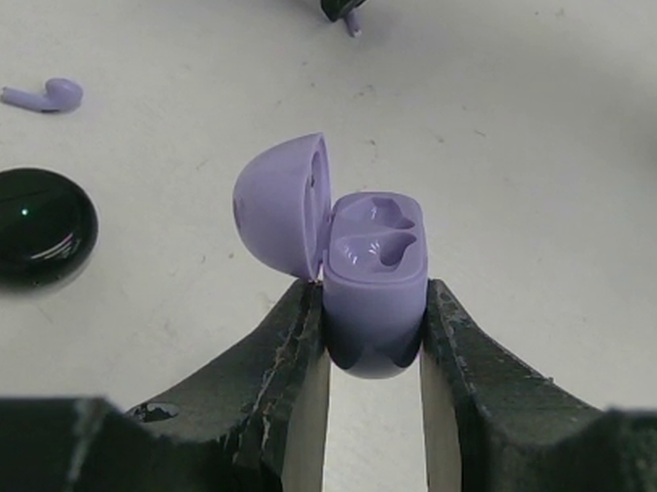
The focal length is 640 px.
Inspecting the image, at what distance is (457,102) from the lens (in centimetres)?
37.5

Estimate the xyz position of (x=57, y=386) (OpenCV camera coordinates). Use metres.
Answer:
(-0.095, 0.049, 0.231)

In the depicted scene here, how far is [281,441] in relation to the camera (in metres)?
0.08

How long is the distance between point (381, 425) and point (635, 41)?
15.48 inches

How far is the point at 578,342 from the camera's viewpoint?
12.00 inches

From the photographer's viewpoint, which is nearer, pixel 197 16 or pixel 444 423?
pixel 444 423

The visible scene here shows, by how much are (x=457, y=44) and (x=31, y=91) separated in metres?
0.25

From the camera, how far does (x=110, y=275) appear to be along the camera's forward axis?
0.26m

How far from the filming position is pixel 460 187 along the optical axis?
0.34 meters

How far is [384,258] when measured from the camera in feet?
0.40

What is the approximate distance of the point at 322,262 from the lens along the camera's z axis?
5.01 inches

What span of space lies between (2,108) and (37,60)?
34 millimetres

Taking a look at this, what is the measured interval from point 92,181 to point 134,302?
6.1 cm

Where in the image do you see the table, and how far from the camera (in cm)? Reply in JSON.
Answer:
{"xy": [585, 147], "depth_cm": 38.7}

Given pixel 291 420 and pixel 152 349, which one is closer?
pixel 291 420

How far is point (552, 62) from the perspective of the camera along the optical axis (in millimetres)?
428

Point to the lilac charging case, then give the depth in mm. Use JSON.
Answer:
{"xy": [375, 247], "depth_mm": 123}

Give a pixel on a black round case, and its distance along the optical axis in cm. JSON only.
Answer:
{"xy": [25, 226], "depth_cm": 23.7}

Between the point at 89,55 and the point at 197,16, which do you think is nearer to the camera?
the point at 89,55

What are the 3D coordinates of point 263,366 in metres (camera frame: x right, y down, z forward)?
(-0.009, 0.017, 0.093)
